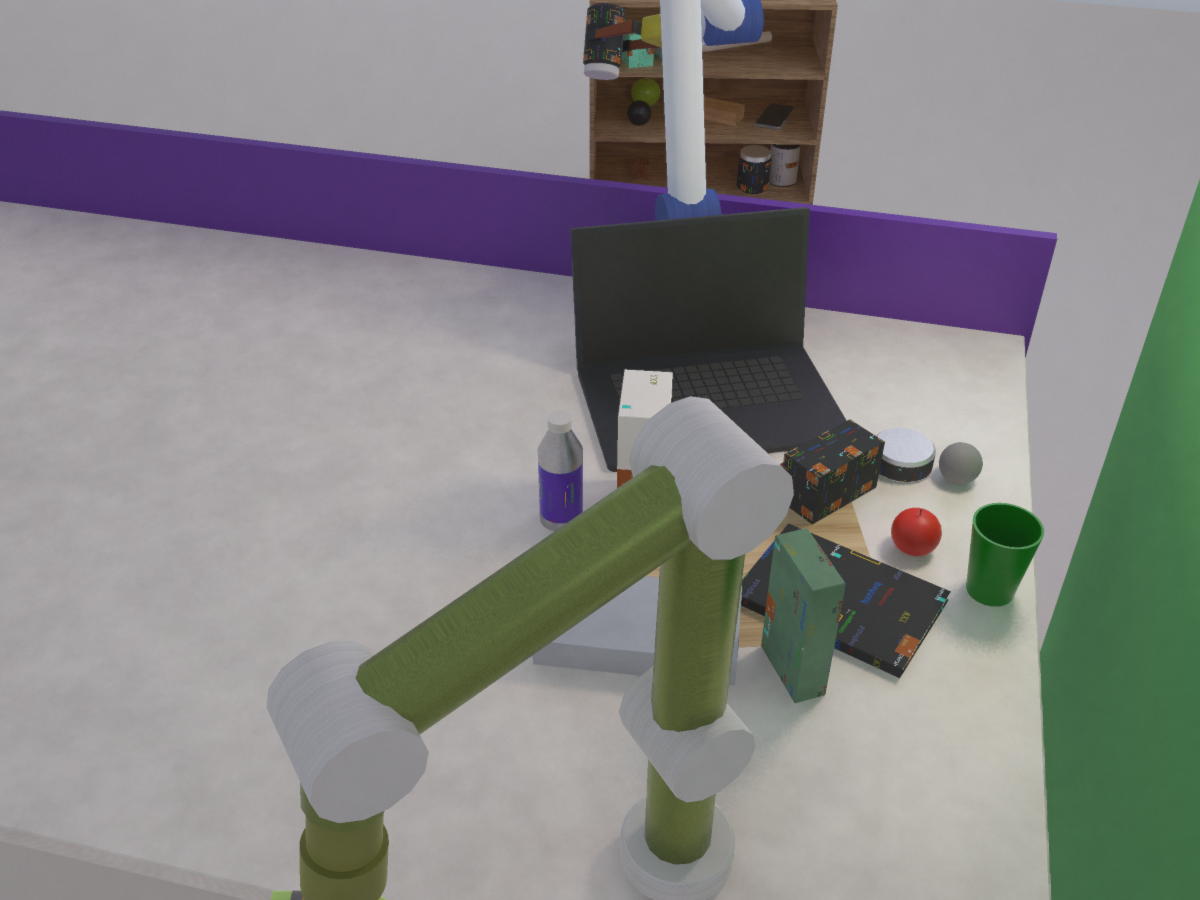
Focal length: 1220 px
The box at (802, 614) sits 1.3 metres from the camera.
The camera sees the cup at (998, 562) at a depth of 1.4 metres.
The camera sees the ball at (960, 463) at a depth of 1.6 metres.
The jar at (604, 49) is at a depth of 2.1 metres.
From where the picture was taken, the surface at (951, 9) is about 5.2 metres away.
In camera coordinates, the surface at (1109, 547) has a depth of 1.9 metres.
